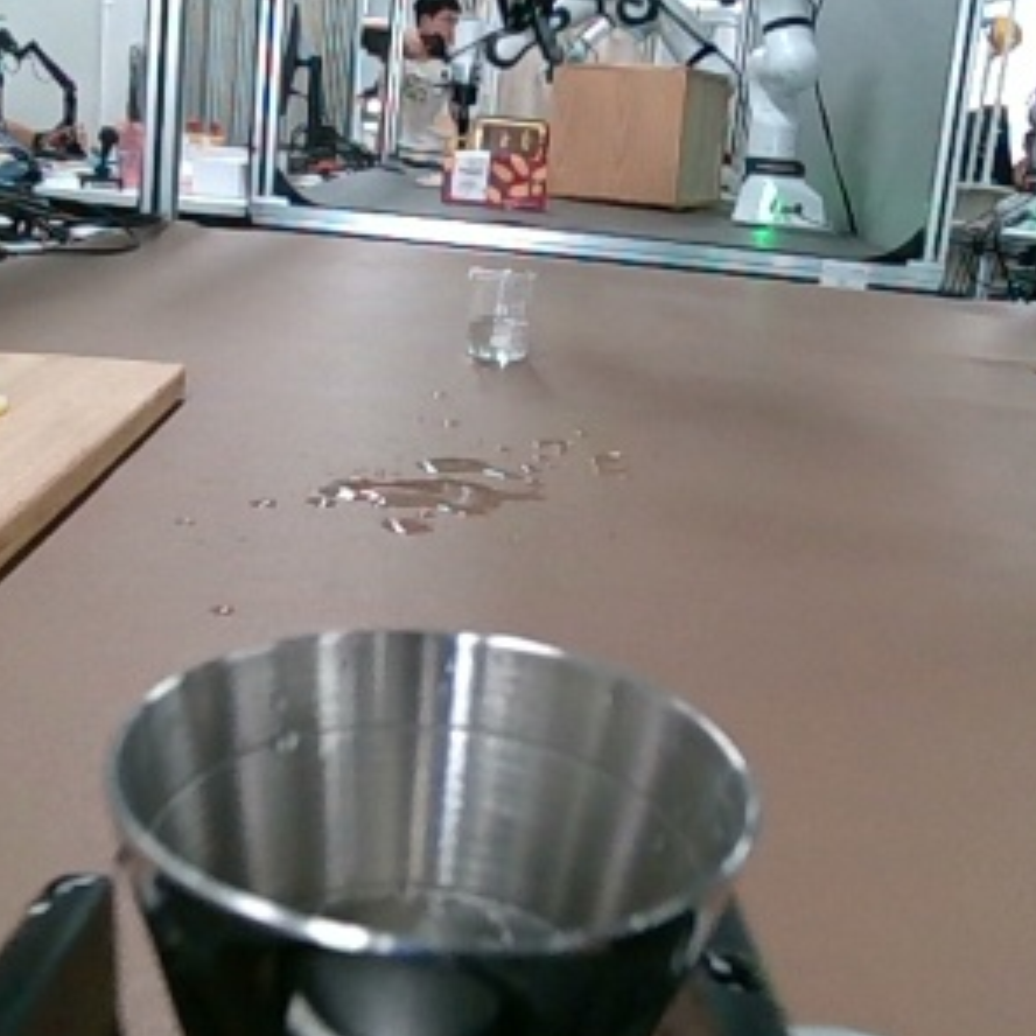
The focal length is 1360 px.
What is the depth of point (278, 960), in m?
0.110
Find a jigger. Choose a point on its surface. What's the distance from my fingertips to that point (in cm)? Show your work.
Where the fingertips would meet: pixel (392, 936), depth ~ 16.4 cm
Jigger: pixel (432, 862), depth ~ 16.0 cm
Forward = object depth - fingertip depth = 16.0 - 16.4 = -0.4 cm
Right of the fingertips ~ 0.5 cm
Down from the fingertips ~ -1.0 cm
Total distance = sqrt(forward**2 + right**2 + down**2) = sqrt((-0.4)**2 + 0.5**2 + (-1.0)**2) = 1.2 cm
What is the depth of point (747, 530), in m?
0.598
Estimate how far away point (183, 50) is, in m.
1.710
